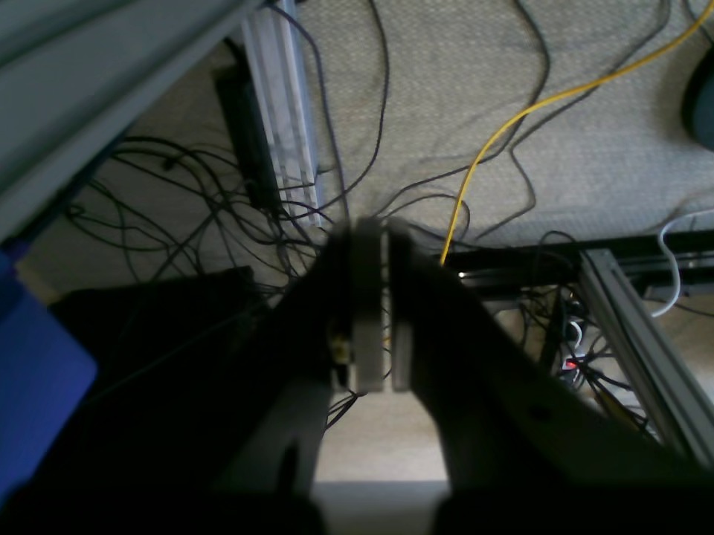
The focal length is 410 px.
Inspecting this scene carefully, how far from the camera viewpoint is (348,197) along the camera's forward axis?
713mm

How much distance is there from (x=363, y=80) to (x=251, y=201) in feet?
0.844

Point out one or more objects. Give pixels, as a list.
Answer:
- yellow cable (497, 134)

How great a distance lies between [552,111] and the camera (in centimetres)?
59.9

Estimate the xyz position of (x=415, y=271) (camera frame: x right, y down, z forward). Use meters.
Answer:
(0.014, 0.001, 0.094)

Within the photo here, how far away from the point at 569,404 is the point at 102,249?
90.7 cm

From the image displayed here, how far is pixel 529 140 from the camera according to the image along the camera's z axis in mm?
631

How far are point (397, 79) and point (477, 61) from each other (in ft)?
0.376

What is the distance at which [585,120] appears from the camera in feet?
1.989

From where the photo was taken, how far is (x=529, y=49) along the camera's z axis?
549 mm

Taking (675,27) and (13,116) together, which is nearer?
(13,116)

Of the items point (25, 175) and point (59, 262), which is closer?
point (25, 175)

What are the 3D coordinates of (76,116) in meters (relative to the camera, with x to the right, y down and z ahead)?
(-0.108, -0.058, 0.163)

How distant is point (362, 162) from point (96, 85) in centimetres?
51.5

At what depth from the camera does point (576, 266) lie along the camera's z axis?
2.453ft

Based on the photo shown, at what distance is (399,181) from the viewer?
689 mm

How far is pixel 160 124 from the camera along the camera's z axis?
0.638m
